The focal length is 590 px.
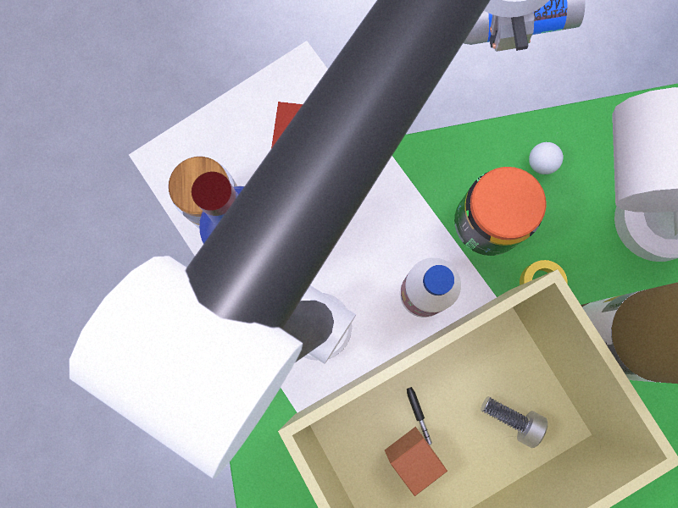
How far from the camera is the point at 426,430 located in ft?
2.26

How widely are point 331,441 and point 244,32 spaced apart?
1.14m

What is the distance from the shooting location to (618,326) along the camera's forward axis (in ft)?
1.80

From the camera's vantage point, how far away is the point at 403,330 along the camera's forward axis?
0.72 metres

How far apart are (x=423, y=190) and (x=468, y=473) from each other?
0.34 meters

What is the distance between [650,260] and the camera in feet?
2.37

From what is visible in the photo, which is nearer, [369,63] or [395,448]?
[369,63]

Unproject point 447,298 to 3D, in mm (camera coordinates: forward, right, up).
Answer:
(617, 112, -46)

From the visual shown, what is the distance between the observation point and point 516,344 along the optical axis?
71.1cm

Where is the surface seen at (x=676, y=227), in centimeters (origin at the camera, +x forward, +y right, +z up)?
(61.7, 35.1, 2.8)

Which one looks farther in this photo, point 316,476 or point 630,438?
point 630,438

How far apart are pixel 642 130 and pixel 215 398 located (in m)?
0.43

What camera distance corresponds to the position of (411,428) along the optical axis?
696mm

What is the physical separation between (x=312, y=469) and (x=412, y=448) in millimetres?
142

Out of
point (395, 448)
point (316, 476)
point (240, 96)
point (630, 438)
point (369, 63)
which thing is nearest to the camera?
point (369, 63)

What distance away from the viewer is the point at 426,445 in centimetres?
64.0

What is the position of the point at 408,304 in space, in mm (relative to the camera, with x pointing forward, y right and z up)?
(672, 79, -57)

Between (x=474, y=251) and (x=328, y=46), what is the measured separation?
0.94m

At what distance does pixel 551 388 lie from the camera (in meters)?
0.70

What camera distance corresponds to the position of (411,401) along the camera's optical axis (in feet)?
2.27

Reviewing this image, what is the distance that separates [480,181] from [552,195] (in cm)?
15.0

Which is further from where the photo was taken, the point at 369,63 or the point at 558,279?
the point at 558,279

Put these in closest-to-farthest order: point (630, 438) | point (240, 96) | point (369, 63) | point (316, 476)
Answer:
1. point (369, 63)
2. point (316, 476)
3. point (630, 438)
4. point (240, 96)
